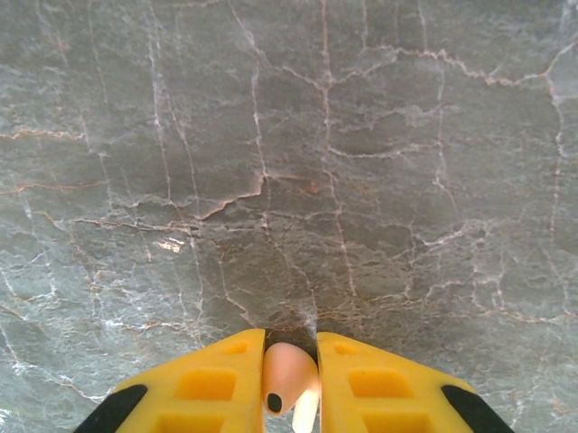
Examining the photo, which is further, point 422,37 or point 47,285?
point 47,285

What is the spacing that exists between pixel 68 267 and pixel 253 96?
67 millimetres

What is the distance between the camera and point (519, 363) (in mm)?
88

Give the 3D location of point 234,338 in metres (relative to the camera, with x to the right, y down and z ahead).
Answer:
(-0.014, 0.029, 0.083)

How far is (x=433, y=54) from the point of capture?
0.07m

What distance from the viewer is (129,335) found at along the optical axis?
9.9 cm

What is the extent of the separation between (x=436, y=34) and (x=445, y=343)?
2.79 inches

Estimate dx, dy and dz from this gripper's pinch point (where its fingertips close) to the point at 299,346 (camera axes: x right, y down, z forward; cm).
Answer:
(0.1, 0.0, 0.0)

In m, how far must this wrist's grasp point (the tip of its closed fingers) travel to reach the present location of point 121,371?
0.05

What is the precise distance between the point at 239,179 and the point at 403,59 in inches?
1.61

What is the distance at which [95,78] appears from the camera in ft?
0.24

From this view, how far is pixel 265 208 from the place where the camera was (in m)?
0.08

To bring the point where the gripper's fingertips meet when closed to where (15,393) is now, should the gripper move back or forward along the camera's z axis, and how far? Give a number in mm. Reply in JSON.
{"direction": "forward", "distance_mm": 19}

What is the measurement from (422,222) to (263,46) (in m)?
0.05

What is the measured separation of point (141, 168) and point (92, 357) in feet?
0.21

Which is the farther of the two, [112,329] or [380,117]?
[112,329]

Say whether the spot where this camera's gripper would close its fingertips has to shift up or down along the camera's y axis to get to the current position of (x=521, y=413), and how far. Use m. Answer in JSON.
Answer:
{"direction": "down", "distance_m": 0.019}

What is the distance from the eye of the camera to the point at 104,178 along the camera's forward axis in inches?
3.22

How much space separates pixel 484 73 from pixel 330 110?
3.0 cm

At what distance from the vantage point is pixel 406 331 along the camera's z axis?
0.289ft

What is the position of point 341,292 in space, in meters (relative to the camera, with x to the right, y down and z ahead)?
(0.012, 0.019, 0.086)

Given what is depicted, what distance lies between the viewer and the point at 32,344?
10.4 centimetres

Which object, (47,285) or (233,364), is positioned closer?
(233,364)

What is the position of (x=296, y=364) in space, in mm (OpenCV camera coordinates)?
(1, 37, 87)

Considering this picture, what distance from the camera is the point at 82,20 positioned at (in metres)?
0.07
